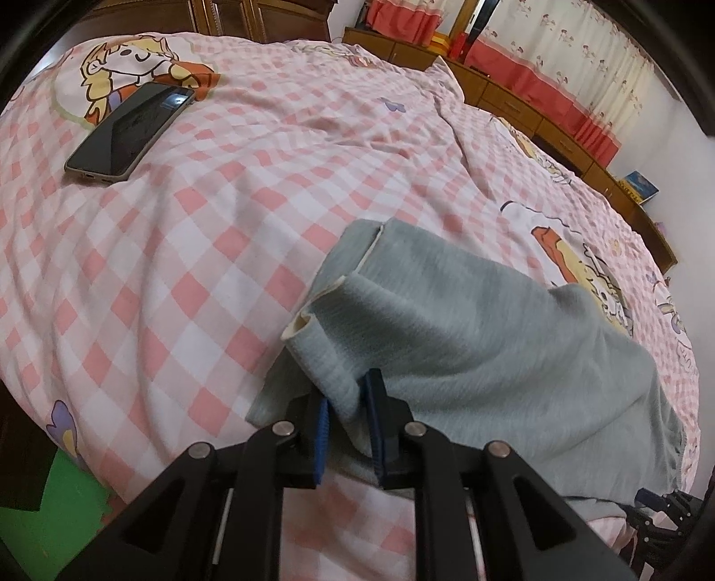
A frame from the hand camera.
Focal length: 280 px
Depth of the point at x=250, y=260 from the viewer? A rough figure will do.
5 inches
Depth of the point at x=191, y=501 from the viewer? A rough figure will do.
2 inches
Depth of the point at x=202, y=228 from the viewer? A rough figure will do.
5 inches
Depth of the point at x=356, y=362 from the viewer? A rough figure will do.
5 inches
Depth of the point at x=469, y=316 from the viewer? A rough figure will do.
5 inches
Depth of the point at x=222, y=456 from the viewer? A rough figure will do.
3 inches
